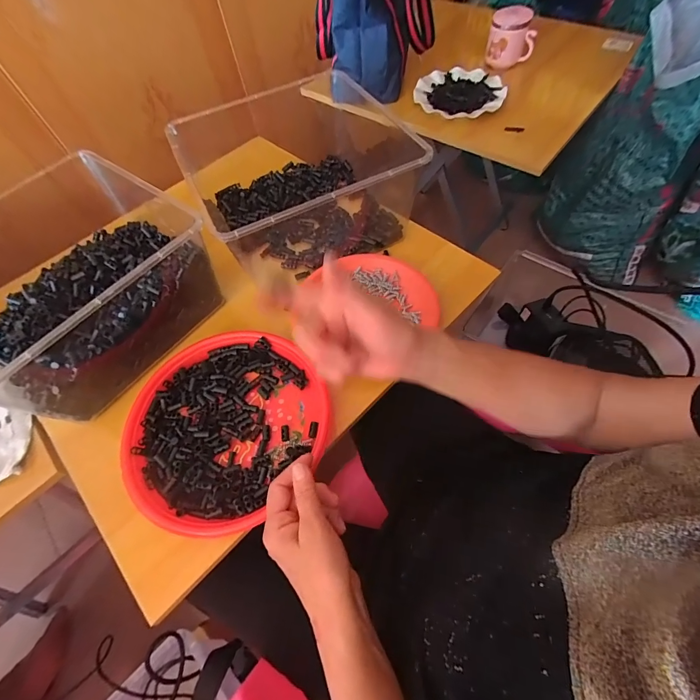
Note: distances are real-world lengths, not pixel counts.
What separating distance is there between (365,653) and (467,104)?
2.794 feet

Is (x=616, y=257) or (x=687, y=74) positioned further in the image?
(x=616, y=257)

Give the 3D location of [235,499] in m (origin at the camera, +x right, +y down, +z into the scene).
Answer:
(-0.123, 0.161, 0.379)

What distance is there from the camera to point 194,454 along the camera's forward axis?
0.411 m

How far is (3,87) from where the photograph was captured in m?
0.612

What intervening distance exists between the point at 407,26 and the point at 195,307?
69.7 cm

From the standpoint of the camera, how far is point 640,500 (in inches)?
9.61

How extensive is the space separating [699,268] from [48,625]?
64.21 inches

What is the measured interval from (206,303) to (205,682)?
476 millimetres

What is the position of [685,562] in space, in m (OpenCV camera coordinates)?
(0.184, 0.117, 0.193)

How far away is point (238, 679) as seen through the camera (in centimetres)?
46.4

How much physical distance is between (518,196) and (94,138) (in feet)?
3.736

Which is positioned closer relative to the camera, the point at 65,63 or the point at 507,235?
the point at 65,63

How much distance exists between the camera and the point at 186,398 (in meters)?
0.450

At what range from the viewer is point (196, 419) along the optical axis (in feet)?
1.430

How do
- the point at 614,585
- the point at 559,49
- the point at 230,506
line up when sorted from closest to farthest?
the point at 614,585 → the point at 230,506 → the point at 559,49

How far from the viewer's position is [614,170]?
2.589ft

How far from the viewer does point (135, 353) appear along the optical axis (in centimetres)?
45.1

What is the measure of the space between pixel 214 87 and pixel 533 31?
2.516 ft

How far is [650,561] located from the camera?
0.205 meters

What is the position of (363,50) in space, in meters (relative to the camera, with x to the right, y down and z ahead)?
(0.026, -0.575, 0.676)

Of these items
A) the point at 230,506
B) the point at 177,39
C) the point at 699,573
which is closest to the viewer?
the point at 699,573
